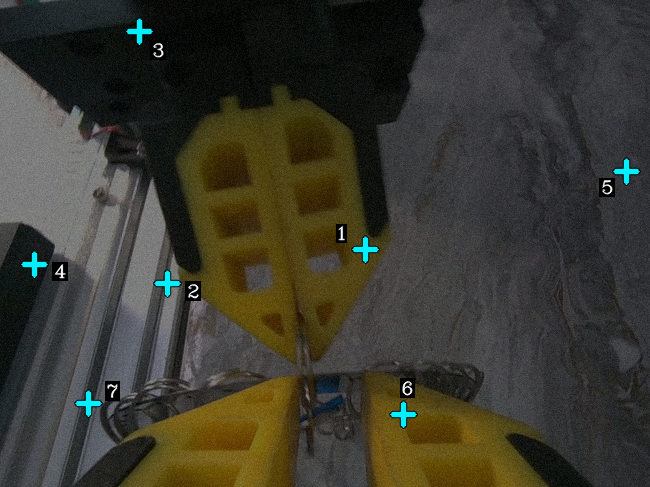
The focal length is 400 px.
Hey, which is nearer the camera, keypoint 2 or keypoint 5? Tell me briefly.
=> Of keypoint 2 and keypoint 5, the lower depth value goes to keypoint 2.
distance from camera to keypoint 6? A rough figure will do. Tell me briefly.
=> From the lens, keypoint 6 is about 7 centimetres away.
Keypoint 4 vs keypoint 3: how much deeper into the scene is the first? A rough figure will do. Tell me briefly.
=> With keypoint 3 set to zero depth, keypoint 4 sits at 18 centimetres.
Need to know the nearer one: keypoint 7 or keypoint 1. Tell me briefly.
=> Weighing keypoint 7 against keypoint 1 for camera distance, the nearer is keypoint 1.
